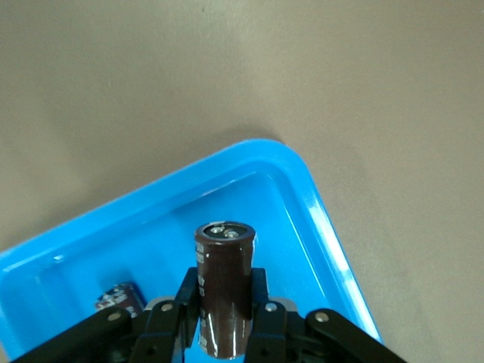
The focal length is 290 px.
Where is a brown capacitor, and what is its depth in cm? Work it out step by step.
Position in the image: (224, 242)
Opposite edges: (199, 290), (250, 290)
Apparent size = 250 − 199 = 51 px
True size ≈ 2.4 cm
Distance = focal length × true size / apparent size = 290 × 2.4 / 51 = 13.6 cm
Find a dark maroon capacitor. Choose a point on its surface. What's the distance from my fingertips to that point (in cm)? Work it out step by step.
Where the fingertips would meet: at (226, 295), depth ≈ 16.4 cm
Dark maroon capacitor: at (123, 295), depth ≈ 21.7 cm
Ahead = object depth − fingertip depth = 21.7 − 16.4 = 5.3 cm
Right of the fingertips ≈ -7.9 cm
Down from the fingertips ≈ 2.0 cm
Total distance = √(ahead² + right² + down²) = √(5.3² + (-7.9)² + 2.0²) = 9.7 cm
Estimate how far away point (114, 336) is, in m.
0.104
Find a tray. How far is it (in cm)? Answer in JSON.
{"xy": [255, 183], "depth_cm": 22.4}
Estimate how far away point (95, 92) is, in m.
0.227
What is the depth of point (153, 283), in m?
0.238
